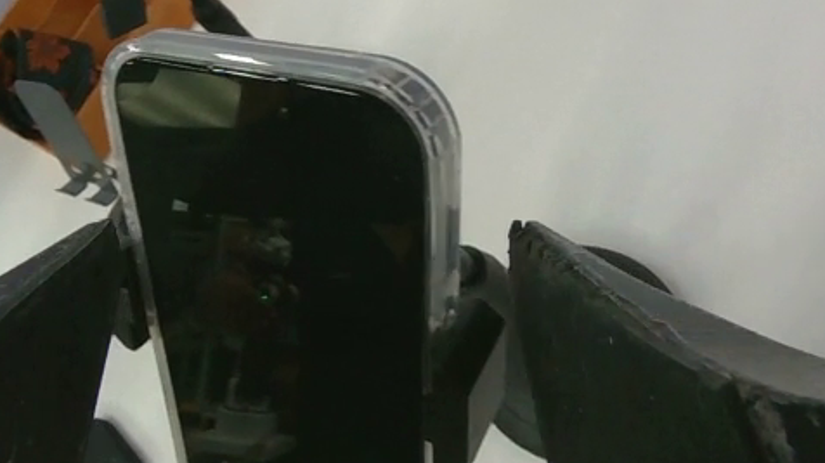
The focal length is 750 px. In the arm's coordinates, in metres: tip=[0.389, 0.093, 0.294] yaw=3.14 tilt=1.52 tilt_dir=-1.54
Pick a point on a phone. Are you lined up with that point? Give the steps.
Phone: pixel (285, 141)
Going straight down, the gripper lands at: (312, 235)
Error right in the image ~ 0.012 m, ignoring height (the point only appears left of the landing spot because of the viewpoint)
Error up in the image ~ 0.000 m
Image right, in the arm's axes = (cos(yaw), sin(yaw)) = (cos(3.14), sin(3.14)) = (-1.000, 0.002)
Image up, in the arm's axes = (-sin(yaw), cos(yaw)) = (-0.002, -1.000)
Move = error right * image right + error up * image up = 0.012 * (-1.000, 0.002) + 0.000 * (-0.002, -1.000) = (-0.012, 0.000) m
New position = tip + move = (0.389, 0.093) + (-0.012, 0.000) = (0.377, 0.093) m
Distance to move = sqrt((-0.012)**2 + 0.000**2) = 0.012 m
Lined up (within 0.02 m)? 0.012 < 0.02, so yes
